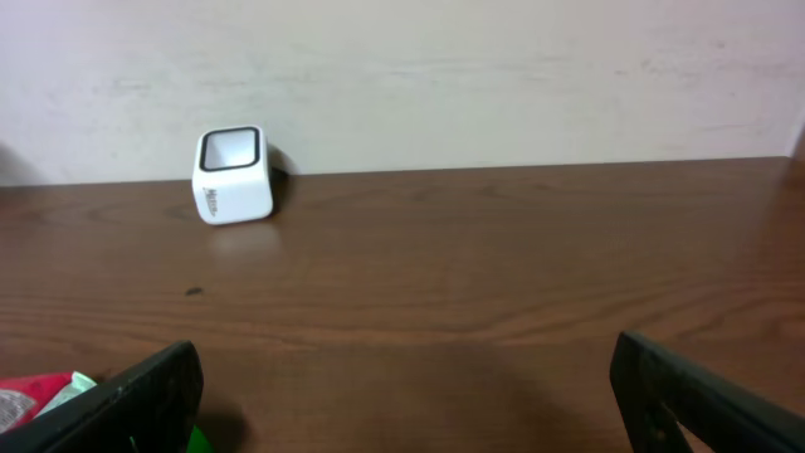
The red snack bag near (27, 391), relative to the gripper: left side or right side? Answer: left
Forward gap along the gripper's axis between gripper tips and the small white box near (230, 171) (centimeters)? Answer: The small white box near (230, 171) is 38.1 cm ahead.
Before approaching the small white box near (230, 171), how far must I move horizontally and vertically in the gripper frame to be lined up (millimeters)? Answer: The sideways and vertical offset from the gripper's axis to the small white box near (230, 171) is 197 mm left and 68 mm down.
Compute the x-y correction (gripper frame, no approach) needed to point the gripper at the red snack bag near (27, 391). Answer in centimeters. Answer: Aligning the claw with the red snack bag near (27, 391) in the tool frame takes 24.5 cm left and 13.9 cm down.
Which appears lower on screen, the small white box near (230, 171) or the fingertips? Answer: In the image, the fingertips appear lower than the small white box near (230, 171).
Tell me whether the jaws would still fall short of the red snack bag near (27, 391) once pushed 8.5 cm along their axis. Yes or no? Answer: Yes.
